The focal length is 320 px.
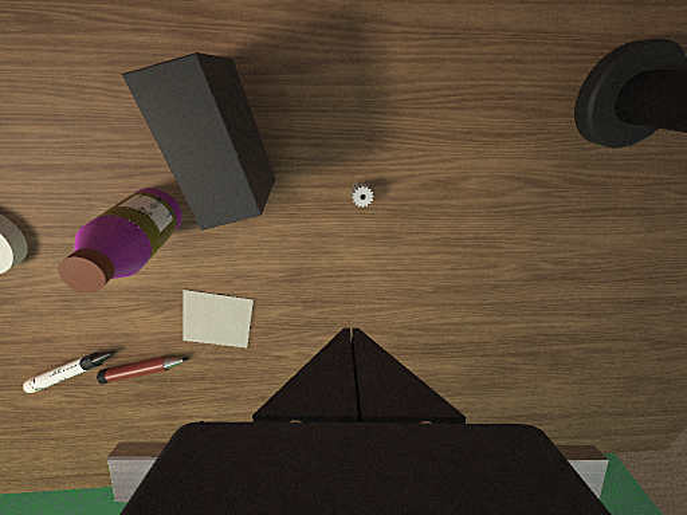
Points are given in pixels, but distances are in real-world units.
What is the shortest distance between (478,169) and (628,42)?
160 millimetres

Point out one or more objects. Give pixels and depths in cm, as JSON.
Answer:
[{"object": "box", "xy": [205, 136], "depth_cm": 21.4}, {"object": "gear", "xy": [362, 196], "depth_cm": 33.5}, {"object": "tile", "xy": [216, 318], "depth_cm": 40.5}, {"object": "marker", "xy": [138, 369], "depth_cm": 41.8}, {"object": "bottle", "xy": [121, 240], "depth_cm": 24.9}]

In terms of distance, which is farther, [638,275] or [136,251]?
[638,275]

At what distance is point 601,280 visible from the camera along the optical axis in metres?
0.423

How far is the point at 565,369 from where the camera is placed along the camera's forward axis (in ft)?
1.657

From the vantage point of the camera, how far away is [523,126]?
12.57 inches

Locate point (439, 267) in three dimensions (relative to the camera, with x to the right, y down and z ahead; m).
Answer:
(0.117, 0.012, 0.394)

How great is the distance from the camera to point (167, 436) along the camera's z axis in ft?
1.693

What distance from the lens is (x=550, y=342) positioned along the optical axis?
47.3cm

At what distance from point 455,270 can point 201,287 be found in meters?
0.306

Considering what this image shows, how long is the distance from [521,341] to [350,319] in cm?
25.3

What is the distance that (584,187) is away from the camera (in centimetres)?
35.6

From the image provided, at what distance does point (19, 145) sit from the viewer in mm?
296

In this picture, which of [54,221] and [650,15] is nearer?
[650,15]

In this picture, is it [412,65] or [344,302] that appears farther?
[344,302]

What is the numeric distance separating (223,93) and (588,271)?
18.04 inches

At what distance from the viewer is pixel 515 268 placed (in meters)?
0.403

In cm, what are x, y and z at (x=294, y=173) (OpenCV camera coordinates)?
(-4.9, -8.4, 32.6)
